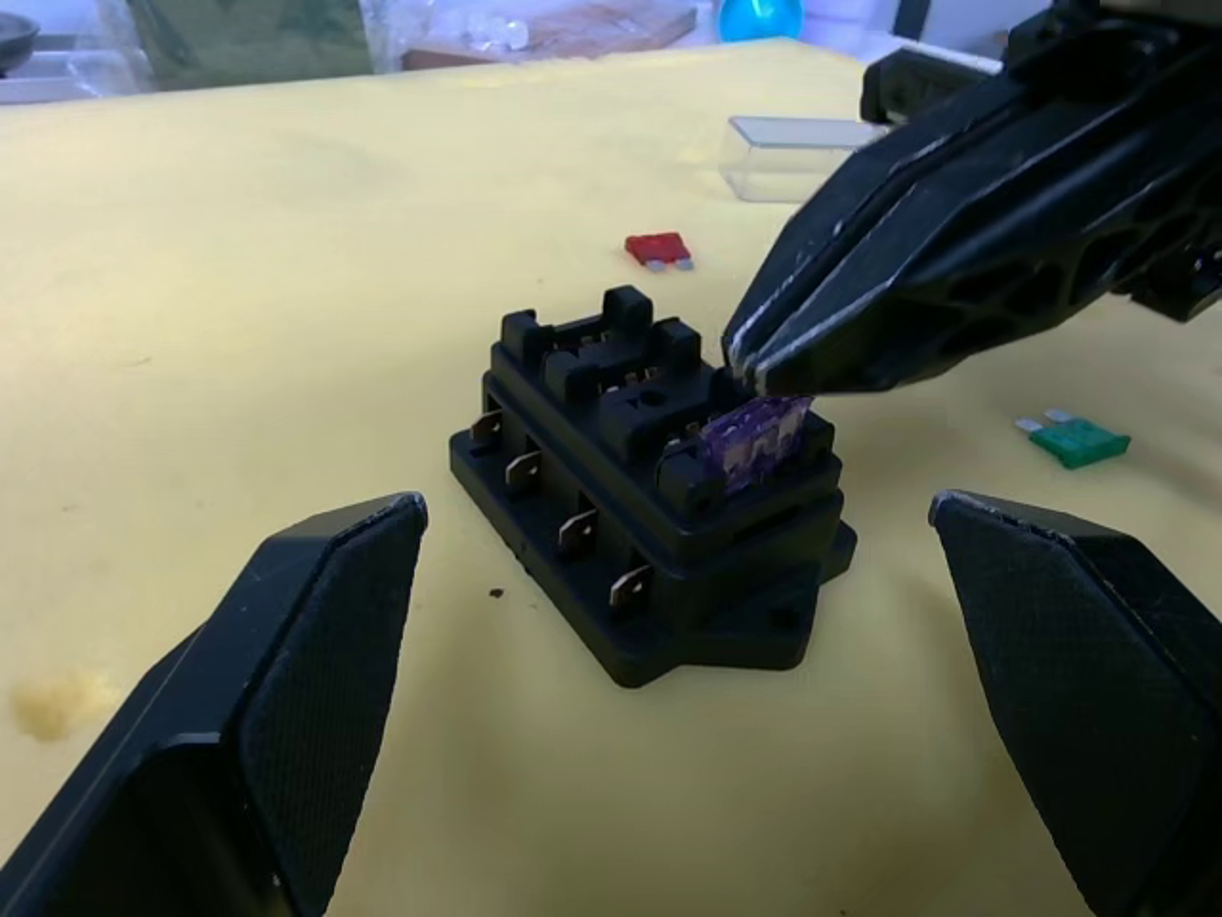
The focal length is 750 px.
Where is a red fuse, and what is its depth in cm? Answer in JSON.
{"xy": [655, 247], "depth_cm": 25.0}
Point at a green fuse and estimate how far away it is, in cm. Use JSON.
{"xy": [1074, 444], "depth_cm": 16.8}
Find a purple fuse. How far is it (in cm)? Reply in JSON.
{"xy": [749, 444], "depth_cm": 11.2}
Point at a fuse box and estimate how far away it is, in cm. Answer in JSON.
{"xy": [648, 509], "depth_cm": 11.4}
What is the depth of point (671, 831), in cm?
9.7
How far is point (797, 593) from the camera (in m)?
0.126
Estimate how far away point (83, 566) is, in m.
0.134
